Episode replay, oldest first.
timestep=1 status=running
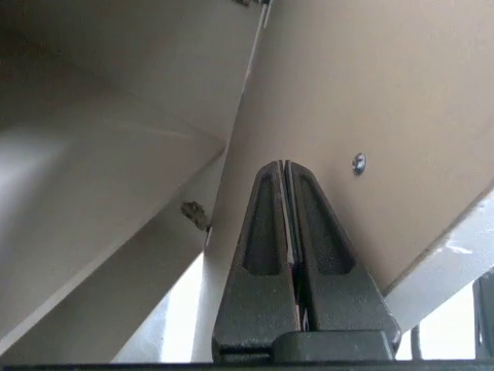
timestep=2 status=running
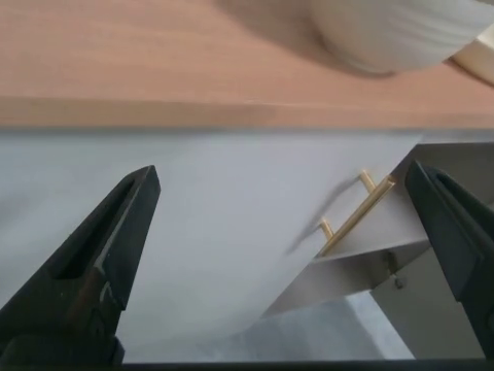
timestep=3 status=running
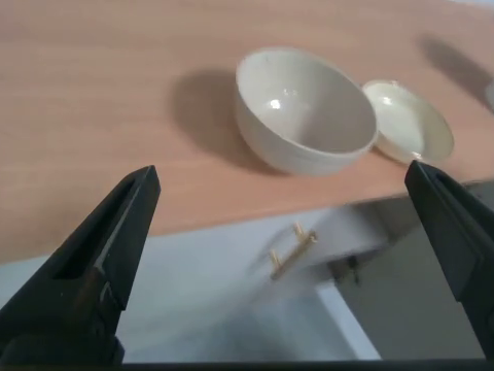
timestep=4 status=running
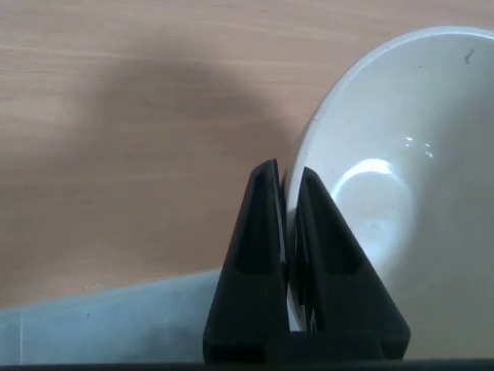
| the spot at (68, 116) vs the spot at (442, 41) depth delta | 5.7 cm. |
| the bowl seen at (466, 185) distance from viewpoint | 16.3 cm. |
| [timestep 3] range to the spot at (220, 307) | 69.5 cm. |
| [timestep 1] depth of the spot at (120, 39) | 49.5 cm. |
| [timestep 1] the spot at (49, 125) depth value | 44.8 cm. |
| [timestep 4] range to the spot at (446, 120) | 15.6 cm. |
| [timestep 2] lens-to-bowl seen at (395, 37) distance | 20.7 cm. |
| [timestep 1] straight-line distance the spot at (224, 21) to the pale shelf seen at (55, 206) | 28.8 cm. |
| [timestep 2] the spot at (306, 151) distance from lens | 25.6 cm. |
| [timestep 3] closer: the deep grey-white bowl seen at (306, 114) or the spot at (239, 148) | The spot at (239, 148). |
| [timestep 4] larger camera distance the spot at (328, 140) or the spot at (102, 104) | The spot at (102, 104). |
